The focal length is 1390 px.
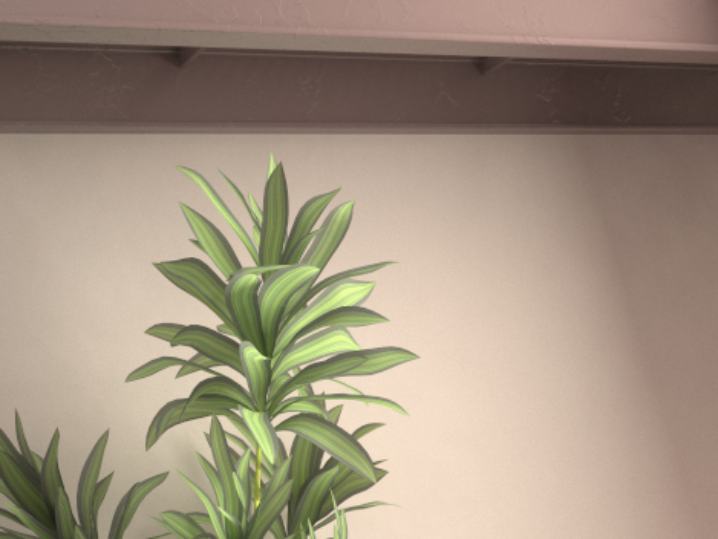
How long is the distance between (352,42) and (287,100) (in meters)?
0.72

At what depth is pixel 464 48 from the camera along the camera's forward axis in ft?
11.1

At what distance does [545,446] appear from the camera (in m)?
4.12

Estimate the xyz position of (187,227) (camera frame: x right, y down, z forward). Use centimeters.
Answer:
(-43, -9, 377)

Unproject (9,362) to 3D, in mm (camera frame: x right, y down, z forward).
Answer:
(-830, 223, 3505)

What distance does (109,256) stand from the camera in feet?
12.0

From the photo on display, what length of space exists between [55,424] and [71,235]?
0.45 m

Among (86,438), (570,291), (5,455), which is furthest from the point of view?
(570,291)

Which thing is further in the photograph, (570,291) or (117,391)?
(570,291)

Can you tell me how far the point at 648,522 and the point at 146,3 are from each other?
213 centimetres

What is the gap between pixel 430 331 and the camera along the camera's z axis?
13.2 ft

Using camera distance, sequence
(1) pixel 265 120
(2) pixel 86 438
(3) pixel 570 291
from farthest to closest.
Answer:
(3) pixel 570 291, (1) pixel 265 120, (2) pixel 86 438

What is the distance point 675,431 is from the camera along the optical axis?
14.3 feet

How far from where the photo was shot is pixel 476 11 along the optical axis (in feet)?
11.2

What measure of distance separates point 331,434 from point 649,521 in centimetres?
160

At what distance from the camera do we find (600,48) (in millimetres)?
3512

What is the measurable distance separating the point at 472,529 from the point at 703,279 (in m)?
1.14

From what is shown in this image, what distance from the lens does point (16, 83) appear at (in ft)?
11.9

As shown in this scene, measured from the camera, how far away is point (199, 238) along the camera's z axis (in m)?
3.09

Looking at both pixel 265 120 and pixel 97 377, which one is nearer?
pixel 97 377

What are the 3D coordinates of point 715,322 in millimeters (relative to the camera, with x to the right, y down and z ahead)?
(1114, 145, 4478)

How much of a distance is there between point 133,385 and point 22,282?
34cm

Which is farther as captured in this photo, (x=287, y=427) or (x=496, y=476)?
(x=496, y=476)
